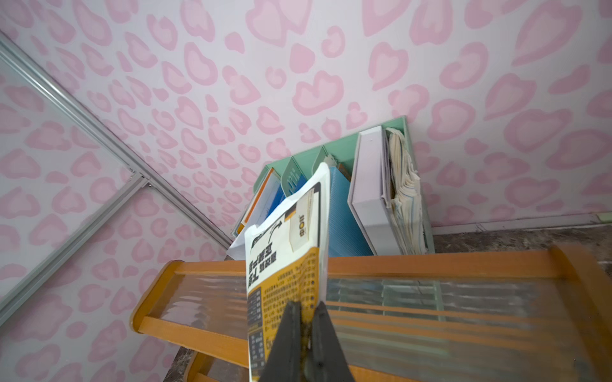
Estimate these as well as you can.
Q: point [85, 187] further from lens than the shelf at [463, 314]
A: yes
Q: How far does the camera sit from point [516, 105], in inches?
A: 12.8 inches
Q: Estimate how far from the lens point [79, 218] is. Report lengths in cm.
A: 54.6 centimeters
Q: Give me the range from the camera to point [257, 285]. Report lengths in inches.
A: 5.0 inches
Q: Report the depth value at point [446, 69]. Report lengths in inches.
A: 12.5 inches
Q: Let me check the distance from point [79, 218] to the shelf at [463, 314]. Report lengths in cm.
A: 79.2 centimeters
